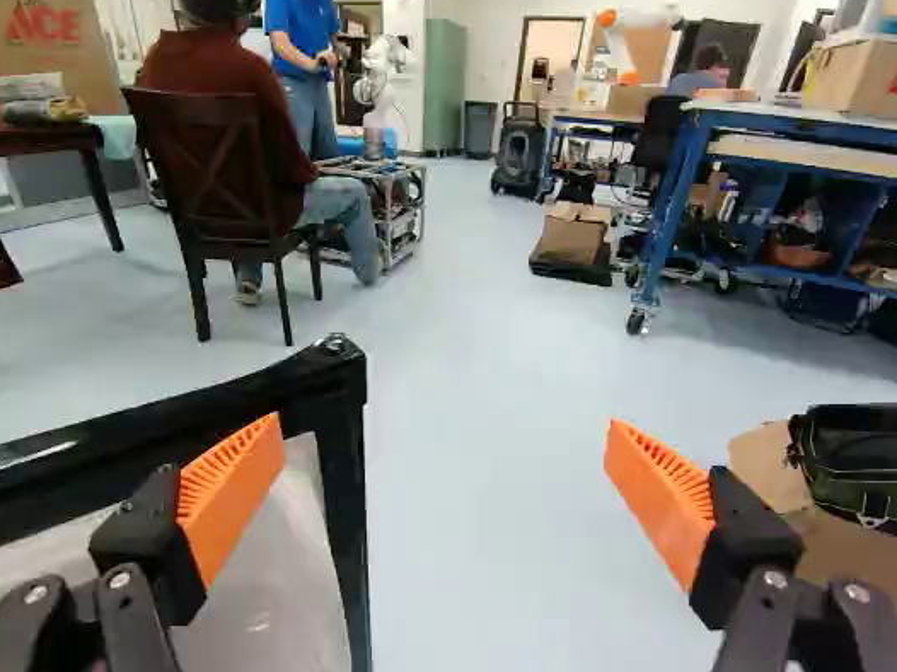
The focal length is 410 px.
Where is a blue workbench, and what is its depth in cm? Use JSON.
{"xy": [682, 191], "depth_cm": 176.8}
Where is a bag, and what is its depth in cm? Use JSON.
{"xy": [894, 466], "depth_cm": 79.0}
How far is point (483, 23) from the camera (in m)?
5.878
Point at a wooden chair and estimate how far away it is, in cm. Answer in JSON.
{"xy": [220, 191], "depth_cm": 136.2}
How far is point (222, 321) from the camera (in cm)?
180.0
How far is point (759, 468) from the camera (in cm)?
105.6
